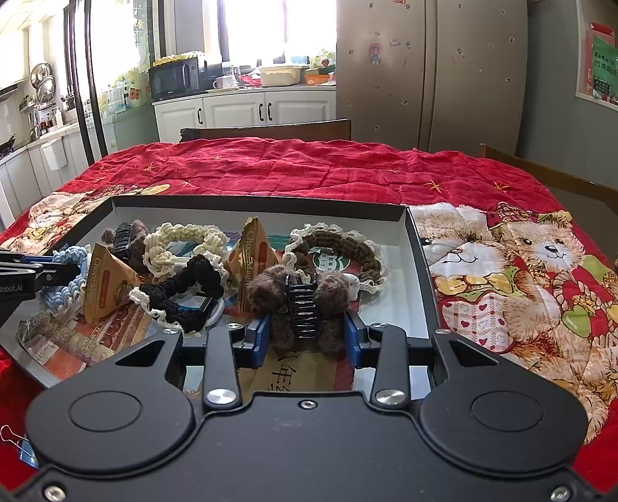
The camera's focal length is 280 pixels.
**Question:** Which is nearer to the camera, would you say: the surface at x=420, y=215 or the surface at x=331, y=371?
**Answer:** That's the surface at x=331, y=371.

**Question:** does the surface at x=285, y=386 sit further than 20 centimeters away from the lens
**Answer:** No.

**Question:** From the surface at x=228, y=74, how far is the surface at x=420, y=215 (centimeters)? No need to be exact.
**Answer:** Close to 198 centimeters.

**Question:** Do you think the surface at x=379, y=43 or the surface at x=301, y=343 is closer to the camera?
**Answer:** It looks like the surface at x=301, y=343 is nearer.

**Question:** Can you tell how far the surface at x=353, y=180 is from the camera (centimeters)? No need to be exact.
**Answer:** Estimated at 37 centimeters.

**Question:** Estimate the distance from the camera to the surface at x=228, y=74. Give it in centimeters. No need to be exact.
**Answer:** About 173 centimeters.

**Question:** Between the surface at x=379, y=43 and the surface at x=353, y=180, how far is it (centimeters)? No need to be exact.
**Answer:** Roughly 101 centimeters.

